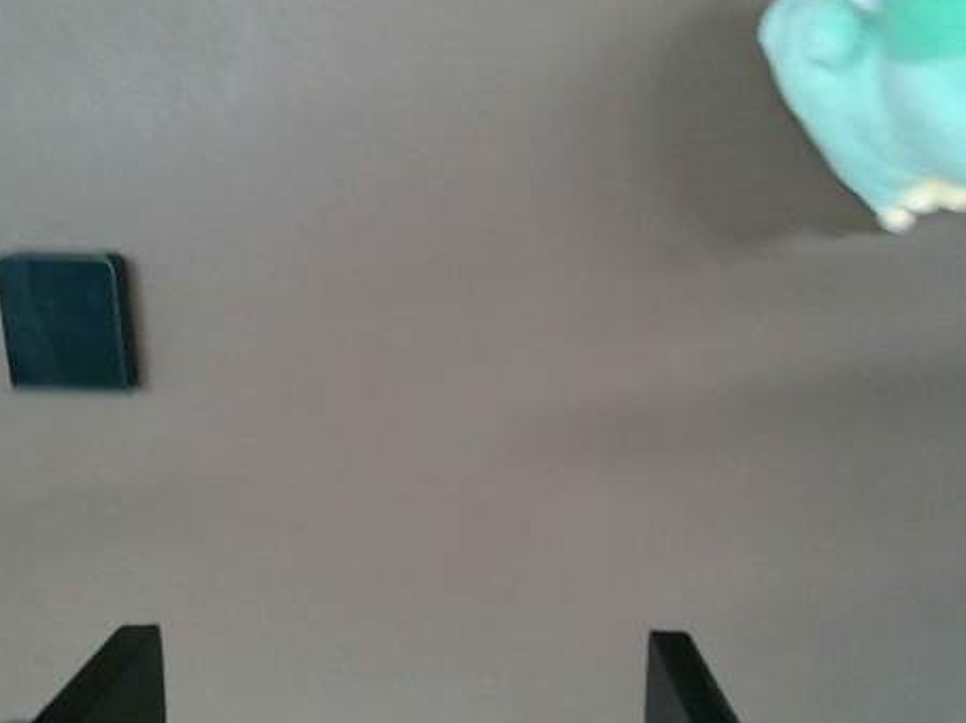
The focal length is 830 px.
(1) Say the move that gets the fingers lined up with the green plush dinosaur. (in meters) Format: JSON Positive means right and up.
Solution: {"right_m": 0.185, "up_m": 0.142}
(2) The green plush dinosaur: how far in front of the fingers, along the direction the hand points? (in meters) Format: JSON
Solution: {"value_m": 0.135}
